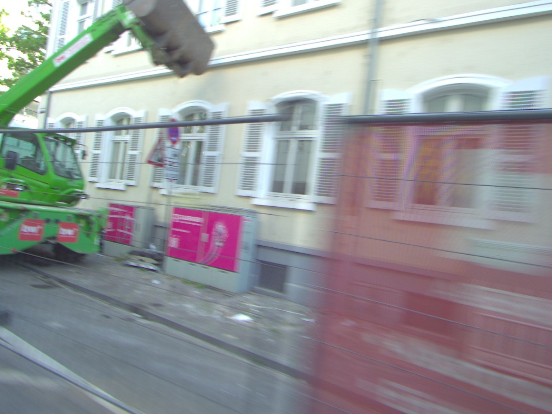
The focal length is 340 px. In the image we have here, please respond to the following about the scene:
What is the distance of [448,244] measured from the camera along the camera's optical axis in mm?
1308

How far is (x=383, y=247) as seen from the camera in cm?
144

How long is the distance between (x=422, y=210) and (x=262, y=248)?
18.5ft

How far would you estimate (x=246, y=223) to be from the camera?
662 cm

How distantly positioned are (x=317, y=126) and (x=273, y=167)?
566 centimetres

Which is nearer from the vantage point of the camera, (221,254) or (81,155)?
(221,254)

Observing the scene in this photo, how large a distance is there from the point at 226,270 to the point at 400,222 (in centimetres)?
556

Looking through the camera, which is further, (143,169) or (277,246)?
(143,169)

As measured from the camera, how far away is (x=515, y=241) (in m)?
1.20

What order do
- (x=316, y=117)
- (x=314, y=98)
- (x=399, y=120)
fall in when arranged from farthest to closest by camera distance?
(x=316, y=117), (x=314, y=98), (x=399, y=120)

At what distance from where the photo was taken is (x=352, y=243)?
158cm

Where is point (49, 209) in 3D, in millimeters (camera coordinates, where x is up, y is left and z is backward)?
(-46, 5186, -7563)

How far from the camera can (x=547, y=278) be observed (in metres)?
1.12

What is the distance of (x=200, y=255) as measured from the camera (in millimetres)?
6990

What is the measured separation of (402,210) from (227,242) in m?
5.59

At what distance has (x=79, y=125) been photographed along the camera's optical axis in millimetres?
10743

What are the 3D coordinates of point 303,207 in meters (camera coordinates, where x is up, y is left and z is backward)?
(-0.01, -0.52, -6.61)

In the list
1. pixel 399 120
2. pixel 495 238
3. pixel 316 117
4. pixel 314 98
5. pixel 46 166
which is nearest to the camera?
pixel 495 238

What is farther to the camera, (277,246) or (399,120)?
(277,246)

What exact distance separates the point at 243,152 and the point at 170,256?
2.74 m

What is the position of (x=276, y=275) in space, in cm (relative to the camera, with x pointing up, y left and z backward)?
(-134, 0, -692)

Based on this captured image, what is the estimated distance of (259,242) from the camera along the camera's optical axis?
22.9 ft

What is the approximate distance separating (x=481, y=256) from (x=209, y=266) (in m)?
6.04
